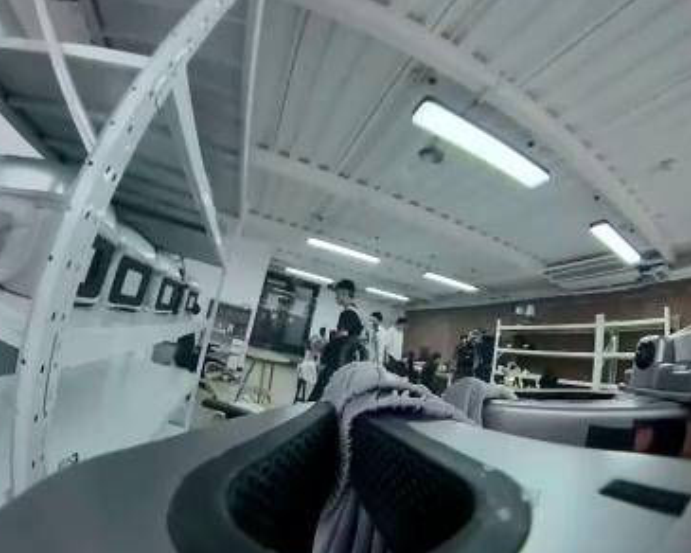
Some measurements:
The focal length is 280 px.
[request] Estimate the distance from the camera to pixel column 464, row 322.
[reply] 5.06 m
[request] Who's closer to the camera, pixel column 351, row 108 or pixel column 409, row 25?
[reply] pixel column 409, row 25
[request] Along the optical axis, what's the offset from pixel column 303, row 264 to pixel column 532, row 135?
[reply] -3.00 m
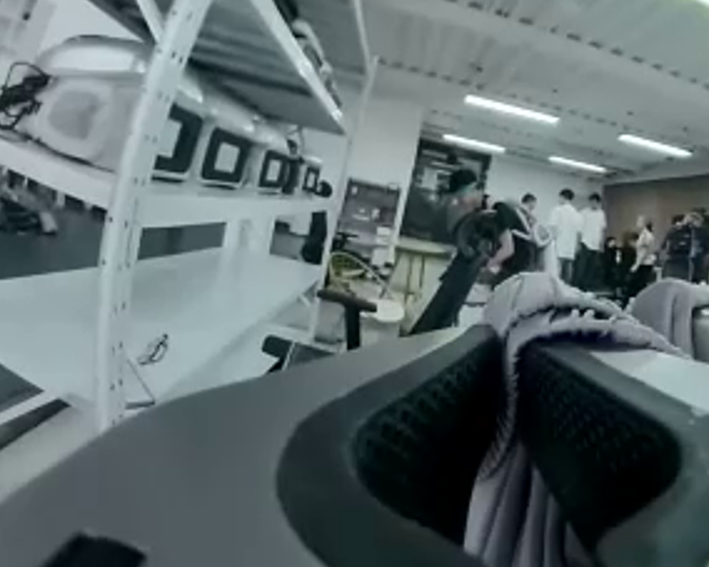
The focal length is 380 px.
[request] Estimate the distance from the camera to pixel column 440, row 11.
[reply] 2.57 m
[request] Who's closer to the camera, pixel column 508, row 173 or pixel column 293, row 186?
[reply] pixel column 293, row 186
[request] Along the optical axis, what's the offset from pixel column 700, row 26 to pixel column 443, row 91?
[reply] 2.81 m
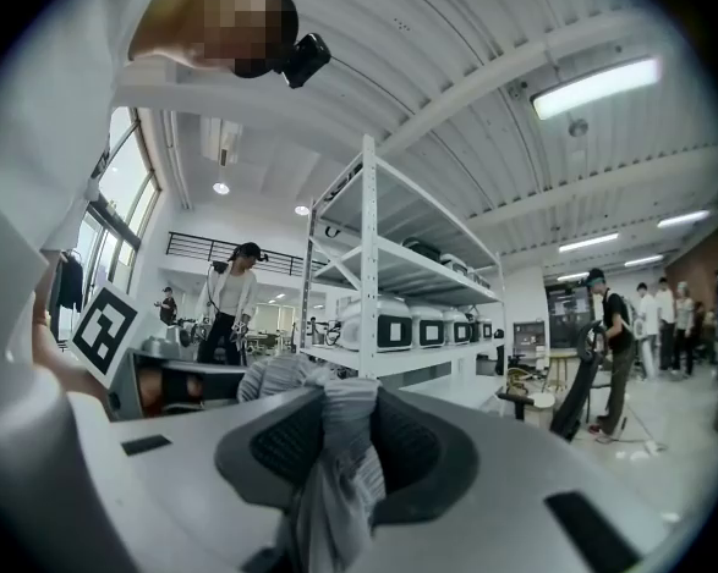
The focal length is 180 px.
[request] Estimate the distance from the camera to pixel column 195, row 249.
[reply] 4.63 m
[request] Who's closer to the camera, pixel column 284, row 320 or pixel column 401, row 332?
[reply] pixel column 401, row 332
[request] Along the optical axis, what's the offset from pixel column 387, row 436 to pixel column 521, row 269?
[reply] 3.97 m
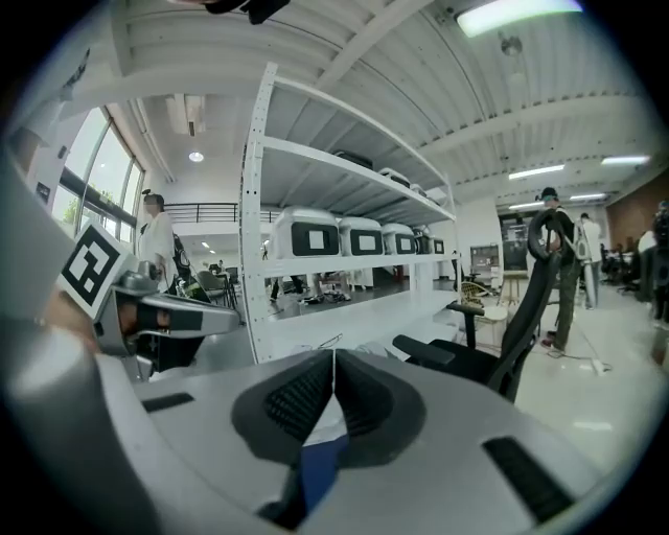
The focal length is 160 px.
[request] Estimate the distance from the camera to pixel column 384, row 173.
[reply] 1.00 m
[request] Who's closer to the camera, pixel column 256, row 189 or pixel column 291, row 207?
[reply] pixel column 256, row 189
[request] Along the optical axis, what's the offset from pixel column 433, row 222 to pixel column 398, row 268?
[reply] 3.48 m
